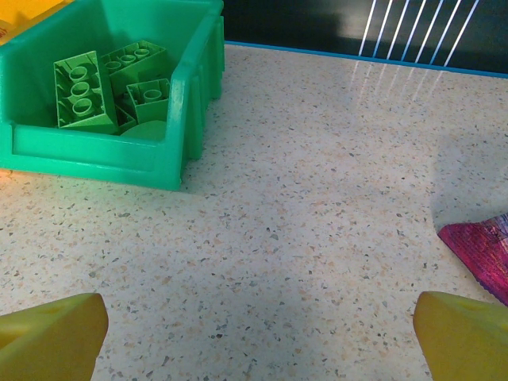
**Question:** How far does the yellow bin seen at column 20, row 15 sit from the gripper fingertips? In centimeters, please. Digits only.
**Answer:** 35.6

